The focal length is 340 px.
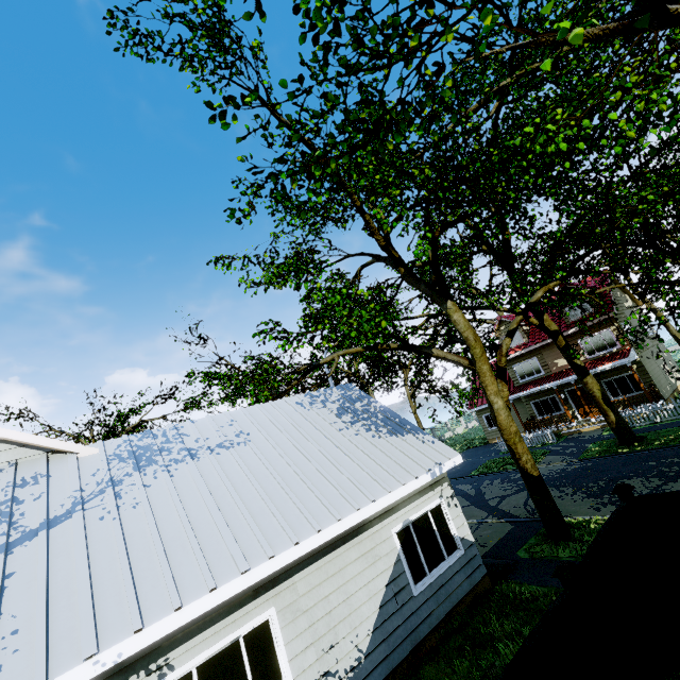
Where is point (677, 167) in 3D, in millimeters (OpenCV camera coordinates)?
(16914, -8657, 17047)

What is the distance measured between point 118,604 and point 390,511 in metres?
5.41

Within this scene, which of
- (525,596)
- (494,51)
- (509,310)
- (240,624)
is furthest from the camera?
(509,310)

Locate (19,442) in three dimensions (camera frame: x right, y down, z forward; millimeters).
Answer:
(-6857, 2195, 7277)

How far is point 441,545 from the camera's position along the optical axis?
8445 millimetres

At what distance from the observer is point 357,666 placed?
20.7 ft

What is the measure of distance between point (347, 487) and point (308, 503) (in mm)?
1022

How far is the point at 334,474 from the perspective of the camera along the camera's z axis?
8031 millimetres

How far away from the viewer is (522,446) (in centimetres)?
1020

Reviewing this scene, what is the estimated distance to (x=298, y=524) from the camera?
259 inches

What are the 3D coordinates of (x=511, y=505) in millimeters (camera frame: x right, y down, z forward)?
(7251, 6982, 14367)

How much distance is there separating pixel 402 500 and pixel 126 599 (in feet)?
18.8

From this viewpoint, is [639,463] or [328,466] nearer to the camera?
[328,466]

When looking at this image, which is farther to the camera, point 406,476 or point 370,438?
point 370,438

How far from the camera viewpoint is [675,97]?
18.9 feet

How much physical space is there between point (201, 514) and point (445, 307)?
9123 mm

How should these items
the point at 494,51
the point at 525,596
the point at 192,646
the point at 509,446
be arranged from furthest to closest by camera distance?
the point at 509,446 > the point at 525,596 > the point at 192,646 > the point at 494,51

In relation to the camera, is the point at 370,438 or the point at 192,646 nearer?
the point at 192,646

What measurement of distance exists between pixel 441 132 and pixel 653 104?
4.09 m

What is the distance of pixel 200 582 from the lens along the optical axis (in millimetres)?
5316

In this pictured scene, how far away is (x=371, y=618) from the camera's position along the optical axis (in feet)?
22.3

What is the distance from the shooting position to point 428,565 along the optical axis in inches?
317

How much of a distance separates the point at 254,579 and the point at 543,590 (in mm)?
6879
